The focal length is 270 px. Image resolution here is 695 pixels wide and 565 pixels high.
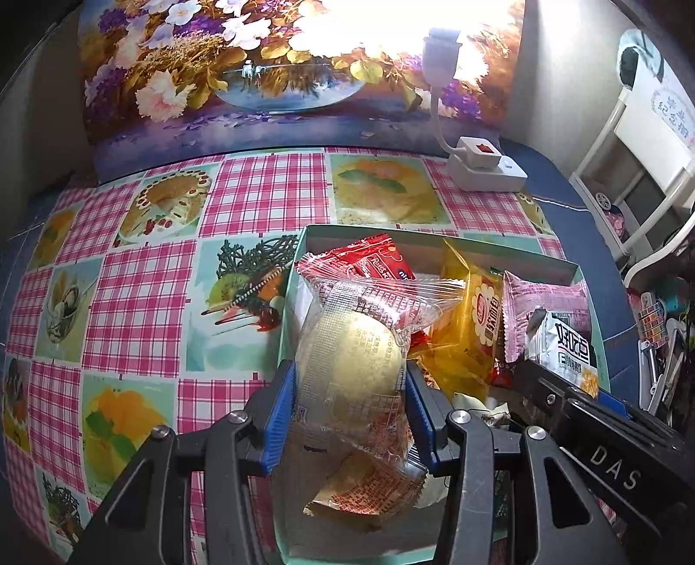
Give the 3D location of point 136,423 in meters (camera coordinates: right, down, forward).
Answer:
(-0.160, 0.095, 0.139)

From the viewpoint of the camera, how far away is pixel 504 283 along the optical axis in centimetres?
17.2

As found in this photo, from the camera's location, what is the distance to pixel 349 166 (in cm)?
27.1

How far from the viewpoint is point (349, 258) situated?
16.3 cm

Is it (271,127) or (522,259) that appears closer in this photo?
(522,259)

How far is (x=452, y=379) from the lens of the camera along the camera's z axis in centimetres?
14.6

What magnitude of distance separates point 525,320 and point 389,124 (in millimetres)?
262

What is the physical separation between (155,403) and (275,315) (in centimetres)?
11.8

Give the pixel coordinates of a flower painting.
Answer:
(260, 65)

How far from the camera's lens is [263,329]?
18.4 centimetres

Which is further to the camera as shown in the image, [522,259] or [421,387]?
[522,259]

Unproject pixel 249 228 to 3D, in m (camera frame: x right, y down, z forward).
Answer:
(-0.086, -0.062, 0.221)

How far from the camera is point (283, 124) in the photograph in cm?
25.7

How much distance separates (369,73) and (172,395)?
360 mm

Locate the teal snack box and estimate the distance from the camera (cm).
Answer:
(536, 259), 21.0 cm

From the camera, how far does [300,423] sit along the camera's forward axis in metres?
0.106

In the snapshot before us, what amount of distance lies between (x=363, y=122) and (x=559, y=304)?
0.277 meters

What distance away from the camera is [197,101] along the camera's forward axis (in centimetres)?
21.1

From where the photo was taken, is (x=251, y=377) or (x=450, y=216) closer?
(x=251, y=377)

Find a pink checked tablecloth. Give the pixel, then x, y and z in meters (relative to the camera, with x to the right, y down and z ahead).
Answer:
(144, 295), at (-0.177, -0.003, 0.185)

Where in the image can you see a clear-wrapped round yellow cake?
(352, 365)
